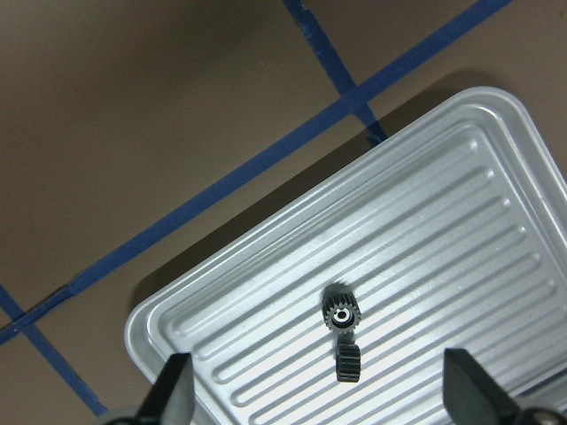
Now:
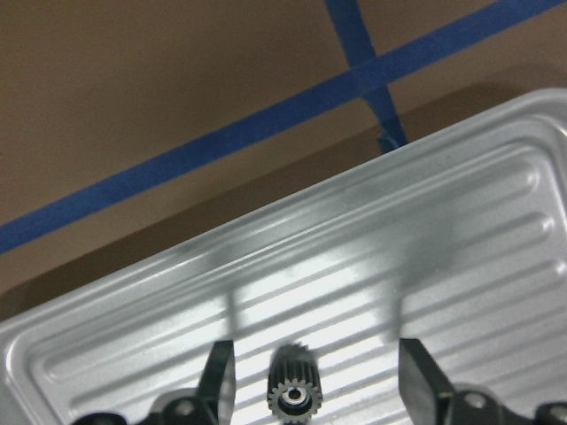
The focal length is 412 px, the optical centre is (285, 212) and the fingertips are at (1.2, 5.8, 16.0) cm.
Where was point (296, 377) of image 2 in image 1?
[341, 302]
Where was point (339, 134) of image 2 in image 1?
[341, 139]
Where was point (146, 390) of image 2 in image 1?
[243, 331]
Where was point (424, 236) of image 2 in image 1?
[409, 195]
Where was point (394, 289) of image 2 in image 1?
[395, 234]
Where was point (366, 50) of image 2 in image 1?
[349, 84]
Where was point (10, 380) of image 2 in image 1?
[151, 340]
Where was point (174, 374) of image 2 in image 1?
[260, 317]
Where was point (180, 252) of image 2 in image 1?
[251, 235]
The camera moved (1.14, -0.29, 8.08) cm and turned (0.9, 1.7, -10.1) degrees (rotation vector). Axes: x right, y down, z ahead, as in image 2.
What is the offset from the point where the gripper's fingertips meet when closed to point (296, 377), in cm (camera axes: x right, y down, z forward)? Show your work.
Same point in image 1: (341, 302)
Lens distortion: small
With the camera's turn undone = (341, 302) rotated by (-0.9, -1.7, 10.1) degrees = (312, 316)
Disparity in y = 316 − 377 = -61 px
Pixels from centre = 316 − 212 = 104 px
Depth = (focal length × move down − pixels from centre × move ahead) / disparity = (412 × (-0.29) − 104 × 8.08) / (-61) = (-119.48 − 840.32) / (-61) = -959.8 / (-61) = 15.7 cm
Right of the camera = (x − centre x) × depth / focal length = (296 − 285) × 15.7 / 412 = 0.4 cm
Down from the camera = (y − centre y) × depth / focal length = (377 − 212) × 15.7 / 412 = 6.3 cm
From the fingertips = (right, down, depth) − fingertips = (0.4, 6.3, 15.7) − (1.2, 5.8, 16.0) = (-0.8, 0.5, -0.3) cm
Would closing now pinch that exact spot? yes
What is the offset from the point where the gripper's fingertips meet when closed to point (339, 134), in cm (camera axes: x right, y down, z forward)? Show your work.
Same point in image 1: (341, 139)
Lens distortion: small
With the camera's turn undone = (341, 139) rotated by (-0.9, -1.7, 10.1) degrees = (340, 156)
Disparity in y = 156 − 134 = 22 px
Pixels from centre = 156 − 212 = -56 px
Depth = (focal length × move down − pixels from centre × move ahead) / disparity = (412 × (-0.29) − (-56) × 8.08) / 22 = (-119.48 − (-452.48)) / 22 = 333 / 22 = 15.1 cm
Right of the camera = (x − centre x) × depth / focal length = (339 − 285) × 15.1 / 412 = 2.0 cm
Down from the camera = (y − centre y) × depth / focal length = (134 − 212) × 15.1 / 412 = -2.9 cm
From the fingertips = (right, down, depth) − fingertips = (2.0, -2.9, 15.1) − (1.2, 5.8, 16.0) = (0.8, -8.7, -0.9) cm
Would closing now pinch that exact spot? no
